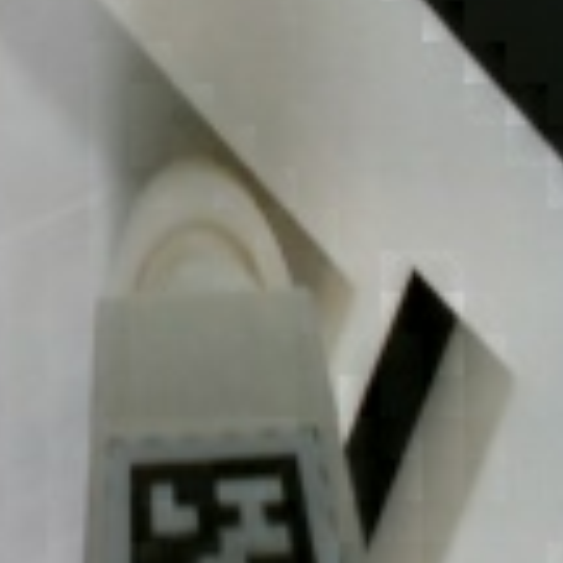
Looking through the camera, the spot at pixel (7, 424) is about 15.5 cm away.
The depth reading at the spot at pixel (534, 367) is 14.2 cm.
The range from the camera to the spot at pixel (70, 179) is 15.3 cm.
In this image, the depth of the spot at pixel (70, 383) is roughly 15.6 cm.
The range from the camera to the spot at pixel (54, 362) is 15.5 cm.
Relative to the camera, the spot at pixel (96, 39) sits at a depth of 15.1 cm.
